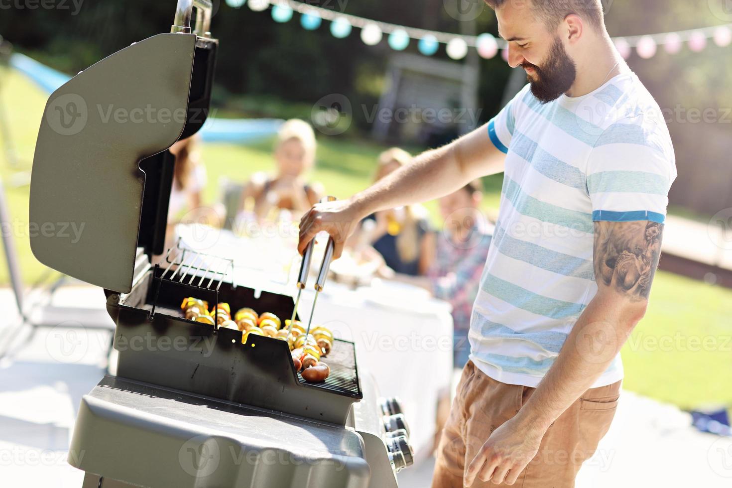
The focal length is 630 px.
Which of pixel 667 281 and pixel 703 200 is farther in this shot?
pixel 703 200

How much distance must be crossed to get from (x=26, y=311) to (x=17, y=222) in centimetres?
258

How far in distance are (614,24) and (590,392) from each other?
19280 mm

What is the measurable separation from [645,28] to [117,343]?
67.3 ft

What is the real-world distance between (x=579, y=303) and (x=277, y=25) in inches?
714

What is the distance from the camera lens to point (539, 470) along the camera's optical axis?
56.8 inches

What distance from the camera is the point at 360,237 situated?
444cm

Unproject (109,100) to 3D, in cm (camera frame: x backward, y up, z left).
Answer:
(-121, 27, 49)

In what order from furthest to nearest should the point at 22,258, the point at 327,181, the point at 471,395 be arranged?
the point at 327,181, the point at 22,258, the point at 471,395

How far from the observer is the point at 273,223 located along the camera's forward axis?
372cm

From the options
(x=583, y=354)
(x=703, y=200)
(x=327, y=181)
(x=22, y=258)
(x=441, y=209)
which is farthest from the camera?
(x=703, y=200)

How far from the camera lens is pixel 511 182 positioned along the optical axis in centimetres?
155

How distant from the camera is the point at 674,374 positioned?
531cm

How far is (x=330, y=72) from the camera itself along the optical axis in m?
18.8

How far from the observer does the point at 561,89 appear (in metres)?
1.39

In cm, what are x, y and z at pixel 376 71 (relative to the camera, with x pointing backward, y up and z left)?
(-1912, 522, -32)

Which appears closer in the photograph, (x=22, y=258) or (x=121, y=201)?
(x=121, y=201)

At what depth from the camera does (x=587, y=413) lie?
1.45 meters

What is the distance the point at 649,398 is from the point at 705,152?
13705 millimetres

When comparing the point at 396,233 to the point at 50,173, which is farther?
the point at 396,233

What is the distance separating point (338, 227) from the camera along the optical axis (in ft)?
5.19

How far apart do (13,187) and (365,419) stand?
6.81m

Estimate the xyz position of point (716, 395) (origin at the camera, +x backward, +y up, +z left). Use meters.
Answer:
(-4.98, -1.19, -2.76)
